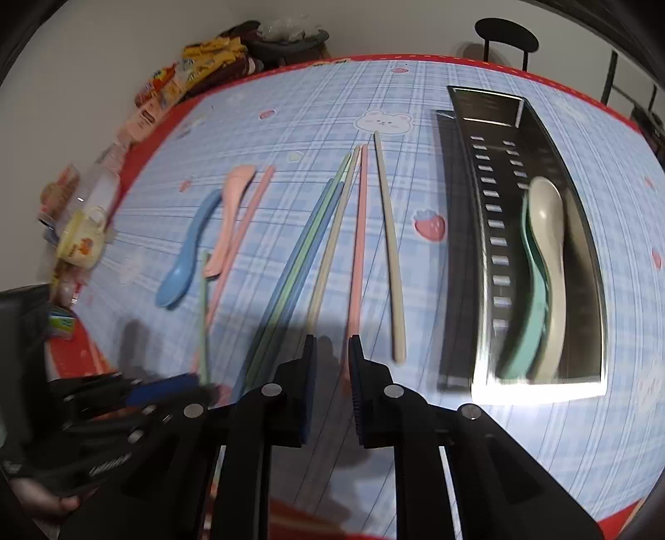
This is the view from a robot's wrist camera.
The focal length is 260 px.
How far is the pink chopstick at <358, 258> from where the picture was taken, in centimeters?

18.9 cm.

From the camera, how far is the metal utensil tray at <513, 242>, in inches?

6.3 in.

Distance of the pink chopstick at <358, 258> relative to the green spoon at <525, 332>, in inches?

5.1 in.

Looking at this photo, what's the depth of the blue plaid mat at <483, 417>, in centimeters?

6.1 cm.

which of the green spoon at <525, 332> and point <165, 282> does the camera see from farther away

Point <165, 282>.

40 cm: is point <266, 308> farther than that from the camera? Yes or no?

No.

